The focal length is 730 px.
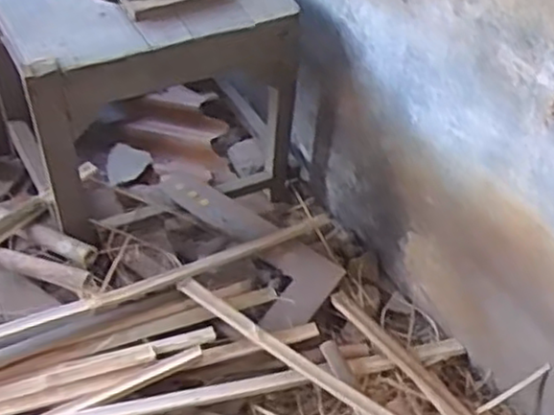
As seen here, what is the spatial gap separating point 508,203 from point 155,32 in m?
0.55

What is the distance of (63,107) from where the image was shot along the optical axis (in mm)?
1012

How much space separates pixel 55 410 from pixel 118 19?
56.0 cm

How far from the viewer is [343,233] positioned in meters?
1.31

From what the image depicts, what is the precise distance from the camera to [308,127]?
134.7 centimetres

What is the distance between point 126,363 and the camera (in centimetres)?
107.1

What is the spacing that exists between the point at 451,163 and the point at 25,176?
819 mm

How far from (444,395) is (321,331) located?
213mm

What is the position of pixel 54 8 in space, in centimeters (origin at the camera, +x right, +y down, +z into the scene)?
(-33.1, -29.7, 109.0)

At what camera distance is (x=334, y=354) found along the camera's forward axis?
3.693ft

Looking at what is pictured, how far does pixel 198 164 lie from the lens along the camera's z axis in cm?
146.9

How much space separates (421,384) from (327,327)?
17.8 centimetres

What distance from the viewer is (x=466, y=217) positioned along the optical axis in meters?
1.04

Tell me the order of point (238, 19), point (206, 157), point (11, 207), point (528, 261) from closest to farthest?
point (528, 261), point (238, 19), point (11, 207), point (206, 157)

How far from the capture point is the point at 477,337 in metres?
1.14

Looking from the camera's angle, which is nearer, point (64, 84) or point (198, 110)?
point (64, 84)

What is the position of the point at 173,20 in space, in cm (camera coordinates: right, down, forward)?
(-15.3, -27.6, 107.6)

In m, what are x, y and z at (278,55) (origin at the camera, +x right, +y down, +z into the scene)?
(0.003, -0.239, 1.138)

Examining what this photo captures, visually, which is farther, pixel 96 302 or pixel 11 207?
pixel 11 207

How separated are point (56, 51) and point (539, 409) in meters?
0.85

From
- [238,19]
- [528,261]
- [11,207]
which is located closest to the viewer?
[528,261]

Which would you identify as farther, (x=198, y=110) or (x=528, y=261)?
(x=198, y=110)

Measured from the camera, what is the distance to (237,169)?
141.2 centimetres
